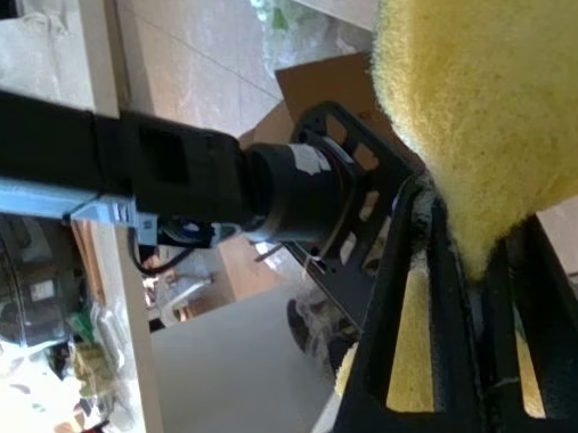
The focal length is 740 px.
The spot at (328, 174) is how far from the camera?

about 64.5 centimeters

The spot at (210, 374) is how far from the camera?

about 222.1 centimeters

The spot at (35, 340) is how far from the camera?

about 172.0 centimeters

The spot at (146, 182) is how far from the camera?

about 50.6 centimeters

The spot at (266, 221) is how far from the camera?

about 61.4 centimeters

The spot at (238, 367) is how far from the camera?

about 223.3 centimeters

